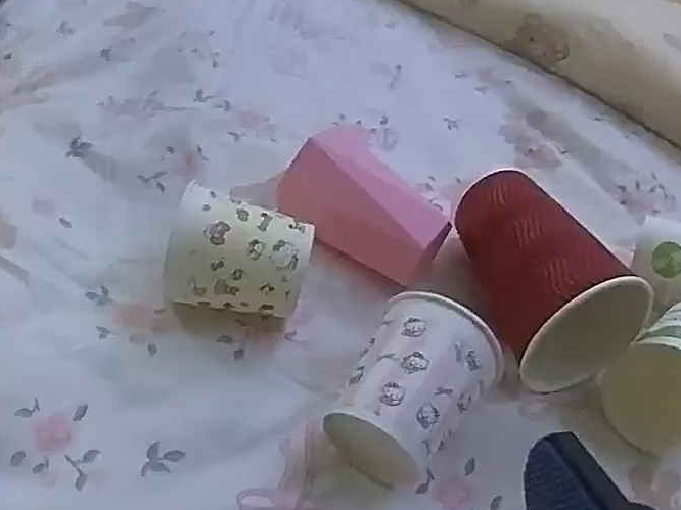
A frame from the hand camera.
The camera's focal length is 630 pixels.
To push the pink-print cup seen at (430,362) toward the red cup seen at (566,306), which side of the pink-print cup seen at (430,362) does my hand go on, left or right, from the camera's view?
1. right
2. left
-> 2. left
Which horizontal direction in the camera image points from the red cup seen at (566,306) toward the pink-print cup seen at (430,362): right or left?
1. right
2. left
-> 2. left
